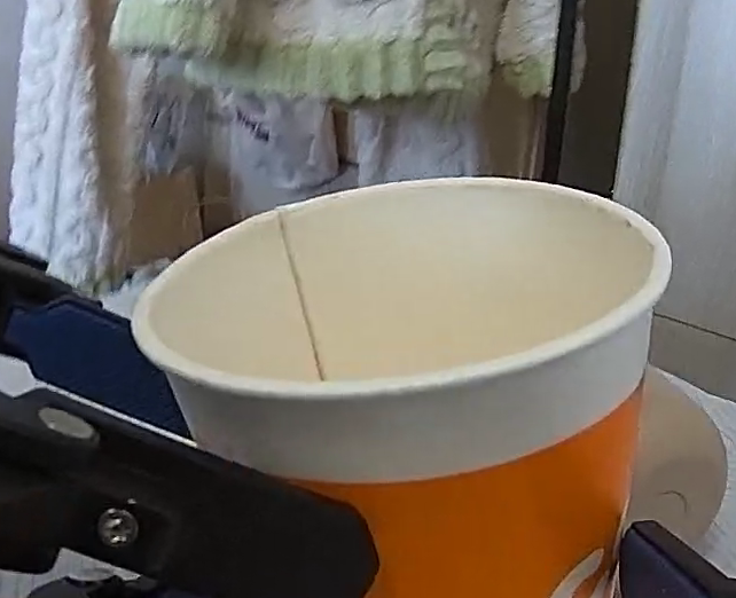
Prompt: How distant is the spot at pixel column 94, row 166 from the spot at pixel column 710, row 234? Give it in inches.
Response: 27.7

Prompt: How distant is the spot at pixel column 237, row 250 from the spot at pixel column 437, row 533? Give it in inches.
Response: 2.9

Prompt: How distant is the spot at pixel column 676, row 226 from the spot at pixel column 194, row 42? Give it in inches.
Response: 22.3

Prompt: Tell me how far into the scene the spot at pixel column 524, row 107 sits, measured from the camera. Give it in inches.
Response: 43.4

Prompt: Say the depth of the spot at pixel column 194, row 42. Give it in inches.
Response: 26.4

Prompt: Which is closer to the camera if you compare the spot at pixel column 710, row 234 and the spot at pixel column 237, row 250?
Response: spot at pixel column 237, row 250

